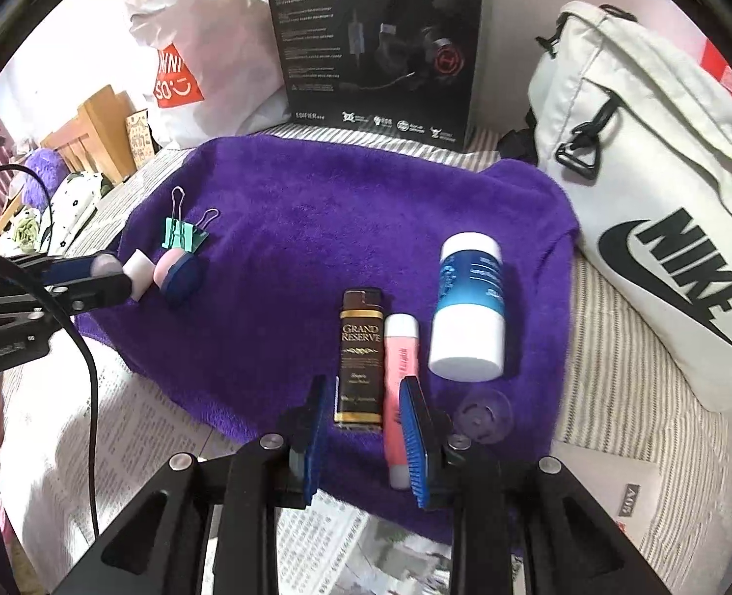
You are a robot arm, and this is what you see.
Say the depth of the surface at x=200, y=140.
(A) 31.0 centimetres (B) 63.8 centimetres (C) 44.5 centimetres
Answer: (A) 31.0 centimetres
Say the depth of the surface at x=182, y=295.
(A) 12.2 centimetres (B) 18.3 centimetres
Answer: (B) 18.3 centimetres
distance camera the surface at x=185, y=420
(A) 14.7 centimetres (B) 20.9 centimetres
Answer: (A) 14.7 centimetres
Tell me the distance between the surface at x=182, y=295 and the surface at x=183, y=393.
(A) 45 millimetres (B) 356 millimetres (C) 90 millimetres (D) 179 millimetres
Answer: (C) 90 millimetres
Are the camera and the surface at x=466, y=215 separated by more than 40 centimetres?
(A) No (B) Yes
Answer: (A) No
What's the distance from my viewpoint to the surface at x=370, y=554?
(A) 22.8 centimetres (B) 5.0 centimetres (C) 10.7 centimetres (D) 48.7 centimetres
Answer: (C) 10.7 centimetres
